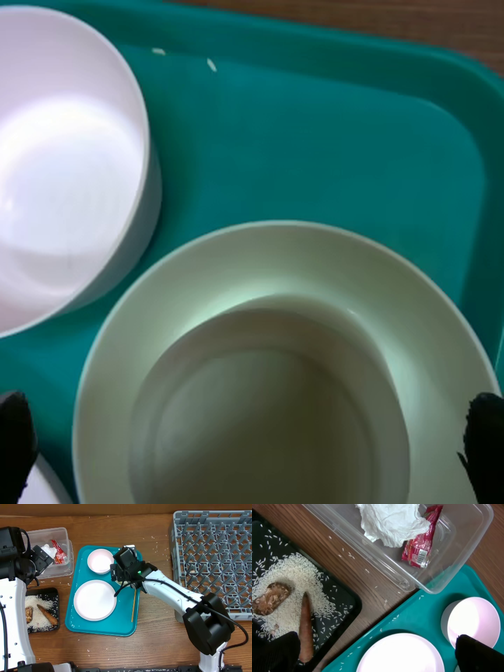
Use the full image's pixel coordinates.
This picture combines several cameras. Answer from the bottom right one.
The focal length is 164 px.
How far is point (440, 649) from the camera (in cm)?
36.2
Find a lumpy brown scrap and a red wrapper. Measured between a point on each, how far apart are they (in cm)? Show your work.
Lumpy brown scrap: pixel (271, 597), depth ≈ 27.9 cm
Red wrapper: pixel (421, 539), depth ≈ 33.1 cm
Gap in the image plane ≈ 29.3 cm
Depth gap = 33.1 − 27.9 = 5.2 cm
Distance = √(gap in the image plane² + depth gap²) = √(29.3² + 5.2²) = 29.8 cm
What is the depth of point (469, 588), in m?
0.378
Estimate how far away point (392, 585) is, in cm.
34.7
